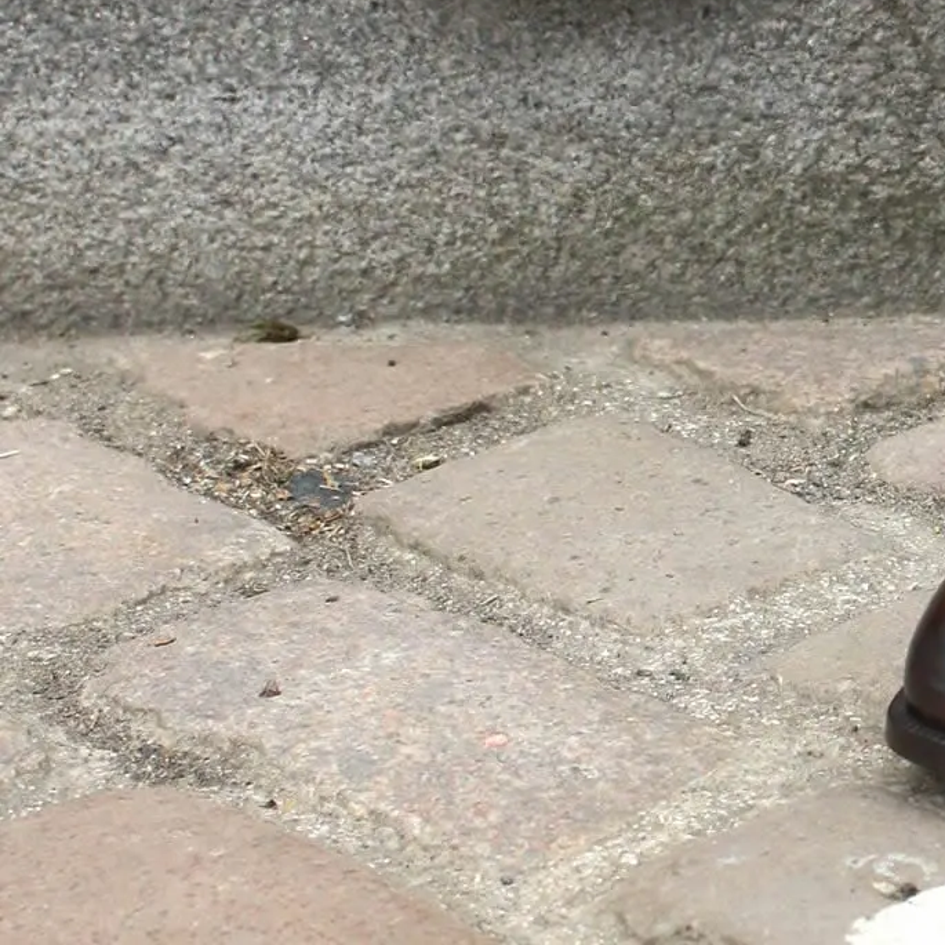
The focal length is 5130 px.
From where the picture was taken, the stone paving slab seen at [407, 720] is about 1.3m away.
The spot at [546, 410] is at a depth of 1.5m.
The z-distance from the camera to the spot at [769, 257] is 1.5m.
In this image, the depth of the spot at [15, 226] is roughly 1.5m.
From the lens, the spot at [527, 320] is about 1.5m away.
